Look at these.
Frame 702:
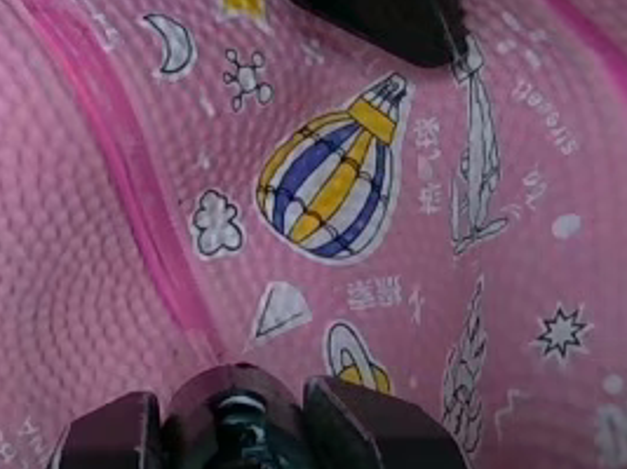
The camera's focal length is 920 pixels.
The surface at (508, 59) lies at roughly 0.118m from the camera.
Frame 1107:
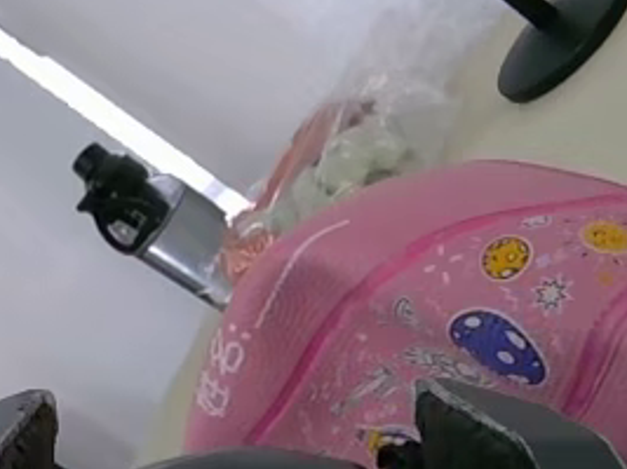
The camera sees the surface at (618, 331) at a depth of 0.217m.
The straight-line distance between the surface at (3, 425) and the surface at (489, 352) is 0.177m.
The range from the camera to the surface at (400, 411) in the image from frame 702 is 0.090m.
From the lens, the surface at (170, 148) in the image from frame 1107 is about 1.001m away.
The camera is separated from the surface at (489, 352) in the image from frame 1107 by 0.240m.
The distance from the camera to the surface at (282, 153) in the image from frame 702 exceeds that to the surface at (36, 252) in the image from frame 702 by 0.021m.
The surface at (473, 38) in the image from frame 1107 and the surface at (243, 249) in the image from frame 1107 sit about 0.227m from each other.
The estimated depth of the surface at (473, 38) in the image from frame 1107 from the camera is 0.714m.
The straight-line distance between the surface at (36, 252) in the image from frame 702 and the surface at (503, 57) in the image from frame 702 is 0.061m.
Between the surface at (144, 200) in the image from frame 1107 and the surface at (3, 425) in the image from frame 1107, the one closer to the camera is the surface at (3, 425) in the image from frame 1107.
